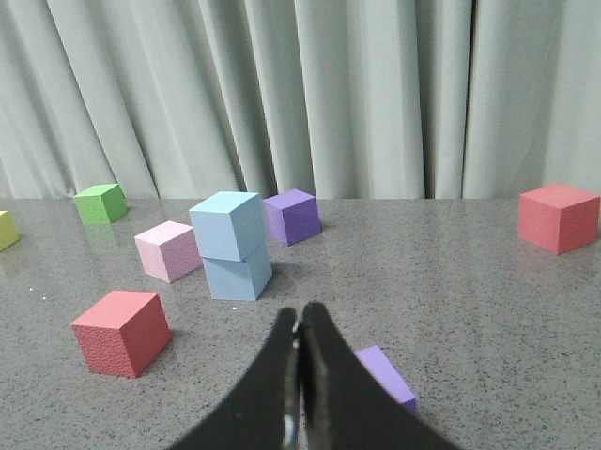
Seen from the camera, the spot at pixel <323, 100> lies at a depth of 776 millimetres.
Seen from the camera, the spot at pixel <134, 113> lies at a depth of 947 millimetres.
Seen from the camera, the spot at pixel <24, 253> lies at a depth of 815 millimetres.
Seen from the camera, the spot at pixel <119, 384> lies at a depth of 457 millimetres.
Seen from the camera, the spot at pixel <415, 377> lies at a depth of 404 millimetres.
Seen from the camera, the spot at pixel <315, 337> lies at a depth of 94 millimetres.
